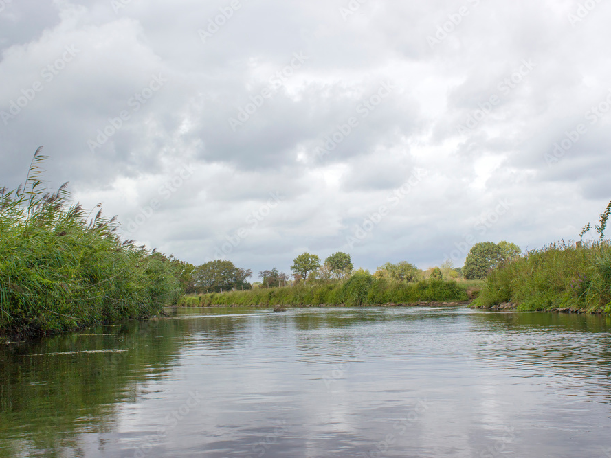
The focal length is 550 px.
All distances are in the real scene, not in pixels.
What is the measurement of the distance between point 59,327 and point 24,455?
13.2 meters

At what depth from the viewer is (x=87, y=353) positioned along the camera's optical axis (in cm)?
1132

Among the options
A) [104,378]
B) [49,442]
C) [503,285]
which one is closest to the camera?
[49,442]

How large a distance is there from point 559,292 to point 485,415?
2304 cm

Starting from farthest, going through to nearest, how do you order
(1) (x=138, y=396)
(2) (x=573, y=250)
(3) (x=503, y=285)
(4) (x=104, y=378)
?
(3) (x=503, y=285) > (2) (x=573, y=250) > (4) (x=104, y=378) > (1) (x=138, y=396)

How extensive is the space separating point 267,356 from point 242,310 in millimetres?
37956

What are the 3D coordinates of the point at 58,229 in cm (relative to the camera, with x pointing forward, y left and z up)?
(1525, 683, -2)

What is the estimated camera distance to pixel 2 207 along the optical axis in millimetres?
11638

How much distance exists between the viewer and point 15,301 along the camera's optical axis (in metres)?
11.5

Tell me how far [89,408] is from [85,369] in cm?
331

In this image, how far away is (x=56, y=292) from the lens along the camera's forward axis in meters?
12.4

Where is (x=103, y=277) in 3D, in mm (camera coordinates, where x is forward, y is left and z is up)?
(18624, 6830, -1651)

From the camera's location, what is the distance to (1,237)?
1103cm

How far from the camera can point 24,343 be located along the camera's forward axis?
562 inches

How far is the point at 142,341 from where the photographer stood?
14.6 m

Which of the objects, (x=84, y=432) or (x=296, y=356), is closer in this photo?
(x=84, y=432)

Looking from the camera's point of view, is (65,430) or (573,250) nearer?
(65,430)

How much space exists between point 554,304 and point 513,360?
61.4 feet

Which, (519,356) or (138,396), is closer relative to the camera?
(138,396)

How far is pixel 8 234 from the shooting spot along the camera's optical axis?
449 inches

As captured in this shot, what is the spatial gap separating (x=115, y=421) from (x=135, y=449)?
3.40 ft

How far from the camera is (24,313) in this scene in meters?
12.8

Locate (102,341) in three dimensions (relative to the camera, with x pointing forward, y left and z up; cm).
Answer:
(1474, 542, -302)
